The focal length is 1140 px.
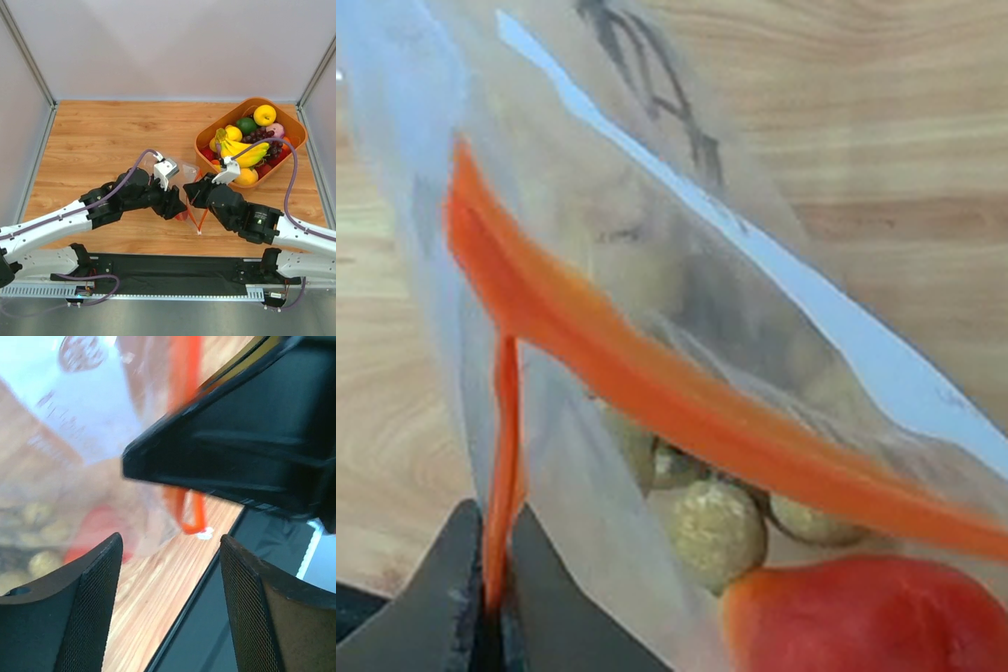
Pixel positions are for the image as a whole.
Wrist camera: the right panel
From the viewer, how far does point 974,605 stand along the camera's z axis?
21.2 centimetres

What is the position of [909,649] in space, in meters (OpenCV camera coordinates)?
(0.041, 0.055, 0.204)

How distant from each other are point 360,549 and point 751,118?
23.2 cm

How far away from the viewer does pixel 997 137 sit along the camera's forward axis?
36.3cm

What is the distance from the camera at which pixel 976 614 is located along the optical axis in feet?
0.69

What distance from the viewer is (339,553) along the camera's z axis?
466 mm

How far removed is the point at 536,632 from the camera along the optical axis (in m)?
0.10

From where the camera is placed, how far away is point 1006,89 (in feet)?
1.20

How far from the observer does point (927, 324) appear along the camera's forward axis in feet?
1.18

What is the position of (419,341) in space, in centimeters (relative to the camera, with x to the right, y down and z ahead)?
(-10.6, 0.2, 47.1)

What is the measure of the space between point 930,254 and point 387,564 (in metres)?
0.24

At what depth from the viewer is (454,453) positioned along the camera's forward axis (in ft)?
1.46

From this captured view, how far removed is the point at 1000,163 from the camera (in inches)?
14.18

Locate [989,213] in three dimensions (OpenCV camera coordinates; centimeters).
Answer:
(9.3, -3.6, 35.8)

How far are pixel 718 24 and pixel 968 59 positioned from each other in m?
0.10
